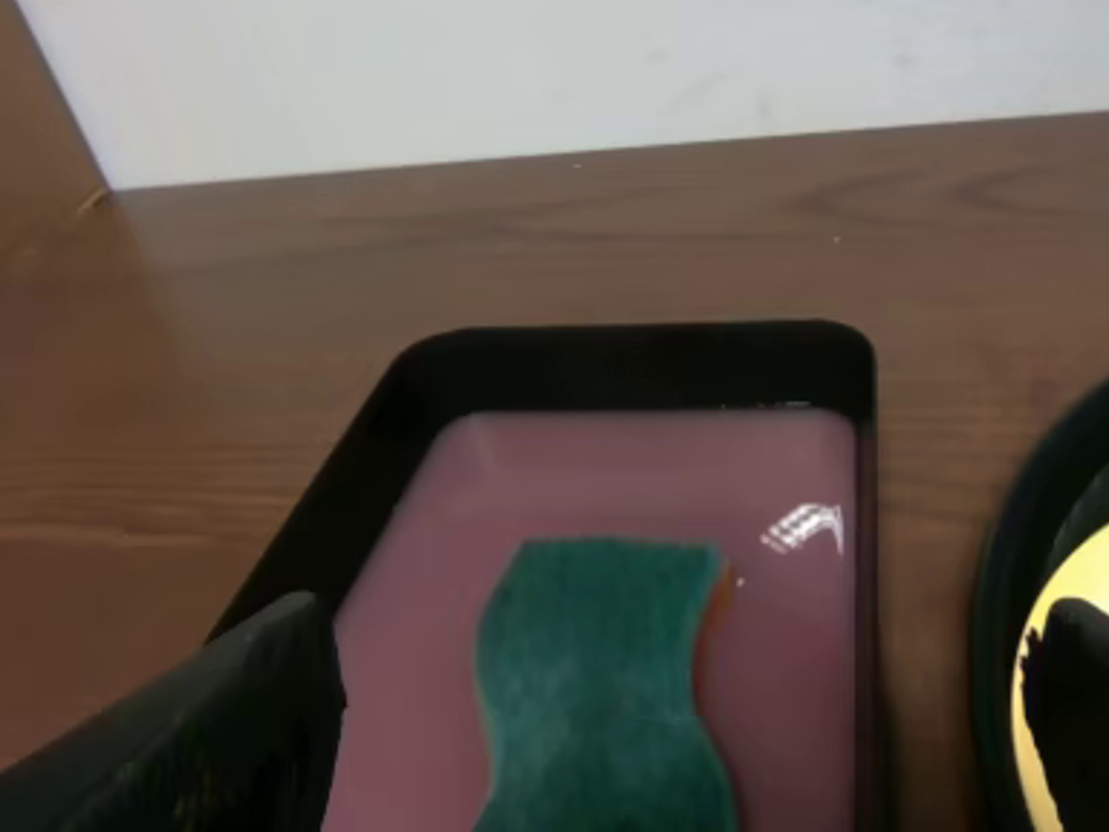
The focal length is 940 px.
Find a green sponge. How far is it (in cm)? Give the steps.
Pixel: (593, 625)
Endpoints: (477, 684), (691, 684)
Apparent size = 691 - 477 = 214 px
True size ≈ 5.9 cm
Depth = focal length × true size / apparent size = 940 × 5.9 / 214 = 25.9 cm
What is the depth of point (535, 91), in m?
0.603
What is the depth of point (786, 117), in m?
0.593
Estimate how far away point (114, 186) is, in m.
0.682
